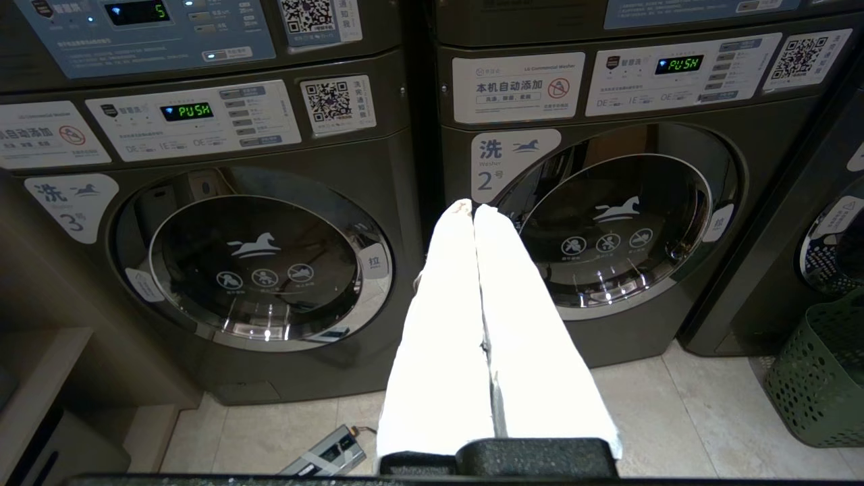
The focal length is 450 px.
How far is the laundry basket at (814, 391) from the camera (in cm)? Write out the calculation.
Real span ~ 35.8 cm
Opposite edges: (814, 305), (814, 446)
Span in the image = 446 - 305 = 141 px
Distance = focal length * real span / span in the image = 450 * 35.8 / 141 = 114.3 cm
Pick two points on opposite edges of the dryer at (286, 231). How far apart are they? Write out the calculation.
Real span ~ 62.3 cm
Opposite edges: (87, 256), (417, 216)
Span in the image = sqrt((417 - 87)**2 + (256 - 216)**2) = 332 px
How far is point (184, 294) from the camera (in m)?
0.944
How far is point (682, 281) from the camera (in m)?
1.061
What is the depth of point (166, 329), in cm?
100.7
